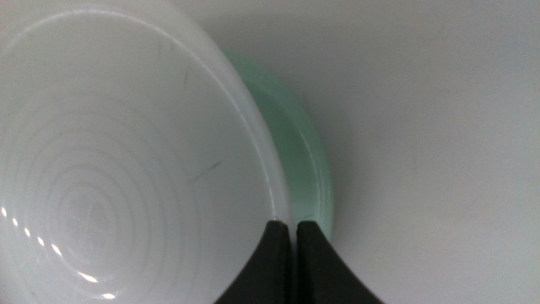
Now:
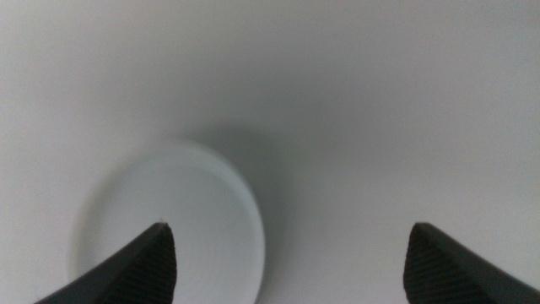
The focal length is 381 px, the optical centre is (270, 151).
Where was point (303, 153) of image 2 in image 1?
[378, 38]
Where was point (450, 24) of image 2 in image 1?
out of view
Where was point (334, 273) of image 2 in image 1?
[424, 223]
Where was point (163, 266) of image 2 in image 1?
on the gripper
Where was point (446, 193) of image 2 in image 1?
out of view
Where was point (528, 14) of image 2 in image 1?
out of view
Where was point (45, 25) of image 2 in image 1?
out of view
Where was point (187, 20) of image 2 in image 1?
out of view
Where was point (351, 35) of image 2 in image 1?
out of view
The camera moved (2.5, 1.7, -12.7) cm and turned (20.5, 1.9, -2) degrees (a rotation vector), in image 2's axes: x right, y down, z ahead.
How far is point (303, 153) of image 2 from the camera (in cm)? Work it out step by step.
Same point in image 1: (378, 38)
Lens distortion: small
Corrected for the turn = (378, 38) rotated by (-20.5, -1.9, 2) degrees = (362, 181)
Shift in x = 362 - 303 = 59 px
Pixels from centre = 362 - 270 = 92 px
Depth = (focal length × move right - pixels from centre × move ahead) / shift = (381 × 2.5 - 92 × (-12.7)) / 59 = (952.5 - (-1168.4)) / 59 = 2120.9 / 59 = 35.9 cm
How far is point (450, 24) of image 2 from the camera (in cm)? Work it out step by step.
Same point in image 1: out of view, so can't triangulate
Depth by eye ≈ 35.3 cm
